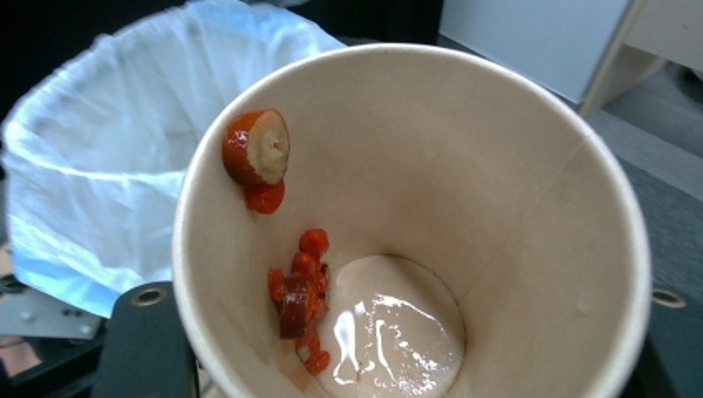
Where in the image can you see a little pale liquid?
[390, 330]

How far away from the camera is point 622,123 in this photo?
141.1 cm

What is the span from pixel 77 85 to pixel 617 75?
168.0cm

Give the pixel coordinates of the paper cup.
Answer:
(538, 206)

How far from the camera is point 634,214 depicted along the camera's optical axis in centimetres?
6.2

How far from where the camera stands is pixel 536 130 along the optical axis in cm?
8.2

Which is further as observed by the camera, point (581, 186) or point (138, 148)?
point (138, 148)

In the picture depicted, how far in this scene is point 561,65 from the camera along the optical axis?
1389 mm

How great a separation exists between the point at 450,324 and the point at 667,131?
5.604 feet

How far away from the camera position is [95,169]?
0.29 metres

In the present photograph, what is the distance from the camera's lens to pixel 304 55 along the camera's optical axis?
281 mm

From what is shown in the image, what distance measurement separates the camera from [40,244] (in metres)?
0.21

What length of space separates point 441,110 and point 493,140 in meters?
0.01

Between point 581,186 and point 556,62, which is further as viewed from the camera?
point 556,62

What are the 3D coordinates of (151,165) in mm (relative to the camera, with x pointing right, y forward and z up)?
(-194, 351, 33)

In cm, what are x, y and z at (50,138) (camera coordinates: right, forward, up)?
(-21.3, 25.4, 4.3)

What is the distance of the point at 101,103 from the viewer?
0.974 feet

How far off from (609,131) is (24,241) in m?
1.70

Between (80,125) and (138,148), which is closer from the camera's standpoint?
(80,125)
